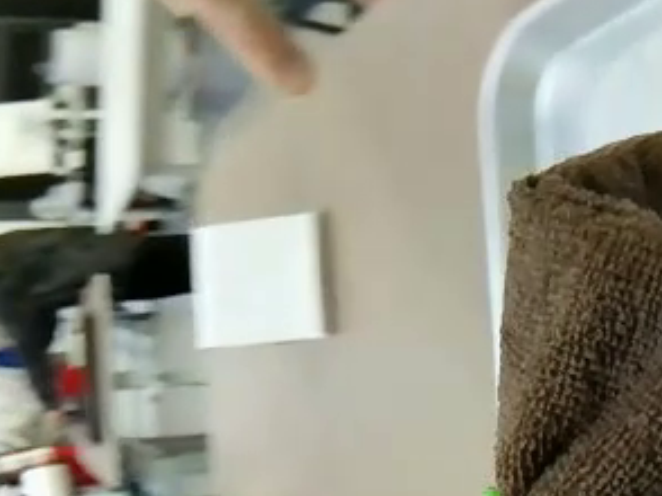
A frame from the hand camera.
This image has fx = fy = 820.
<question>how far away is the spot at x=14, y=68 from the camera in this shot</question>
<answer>611.6 centimetres.</answer>
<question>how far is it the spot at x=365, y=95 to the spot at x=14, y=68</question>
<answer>It comes to 620.2 centimetres.</answer>
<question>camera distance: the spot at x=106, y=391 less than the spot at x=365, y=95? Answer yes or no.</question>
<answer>no</answer>
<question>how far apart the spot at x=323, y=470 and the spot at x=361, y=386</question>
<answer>I'd say 11.7 centimetres.</answer>
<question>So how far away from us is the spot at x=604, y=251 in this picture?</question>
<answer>It's about 11.8 centimetres away.</answer>
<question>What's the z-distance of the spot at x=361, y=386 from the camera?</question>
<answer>Its depth is about 61.6 centimetres.</answer>
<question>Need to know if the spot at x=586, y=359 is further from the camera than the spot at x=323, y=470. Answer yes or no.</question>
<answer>no</answer>
